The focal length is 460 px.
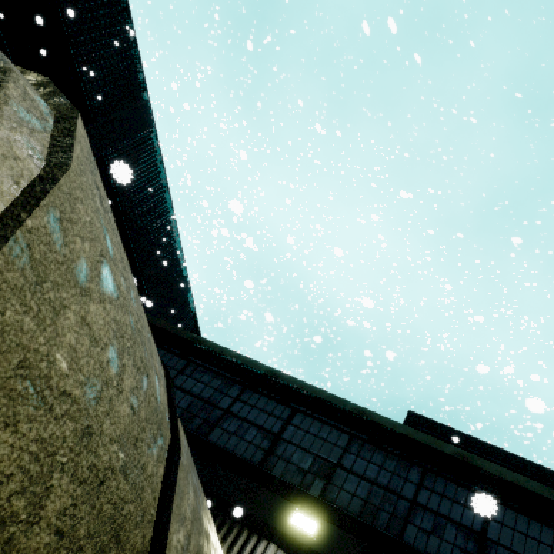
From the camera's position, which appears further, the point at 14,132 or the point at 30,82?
the point at 30,82

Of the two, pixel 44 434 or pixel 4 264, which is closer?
pixel 4 264

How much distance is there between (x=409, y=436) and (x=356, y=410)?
1092 mm

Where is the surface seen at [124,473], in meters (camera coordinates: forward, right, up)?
(1.33, -0.44, -0.58)

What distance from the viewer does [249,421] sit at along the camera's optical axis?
28.8 feet

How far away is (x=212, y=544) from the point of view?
257 centimetres

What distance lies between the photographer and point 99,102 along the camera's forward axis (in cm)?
1582

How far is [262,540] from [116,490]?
6.66 metres

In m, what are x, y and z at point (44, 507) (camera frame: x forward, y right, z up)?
(1.04, -0.52, -0.53)

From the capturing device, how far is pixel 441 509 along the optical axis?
724 centimetres

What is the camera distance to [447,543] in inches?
268

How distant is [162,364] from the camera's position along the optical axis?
2.05 meters

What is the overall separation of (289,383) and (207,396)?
1.69m

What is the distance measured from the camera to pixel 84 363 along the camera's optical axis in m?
1.11

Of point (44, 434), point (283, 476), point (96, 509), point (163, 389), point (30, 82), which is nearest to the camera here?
point (44, 434)

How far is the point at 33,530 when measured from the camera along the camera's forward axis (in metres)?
1.02

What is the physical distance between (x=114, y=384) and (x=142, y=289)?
19.6 m

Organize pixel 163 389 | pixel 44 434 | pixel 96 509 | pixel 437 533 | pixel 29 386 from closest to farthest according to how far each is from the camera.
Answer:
pixel 29 386, pixel 44 434, pixel 96 509, pixel 163 389, pixel 437 533

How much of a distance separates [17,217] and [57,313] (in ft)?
0.68

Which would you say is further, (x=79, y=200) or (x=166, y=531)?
(x=166, y=531)

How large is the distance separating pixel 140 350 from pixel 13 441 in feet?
1.88

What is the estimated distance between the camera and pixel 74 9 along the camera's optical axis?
47.0 ft

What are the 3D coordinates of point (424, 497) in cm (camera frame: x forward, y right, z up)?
(741, 257, -384)
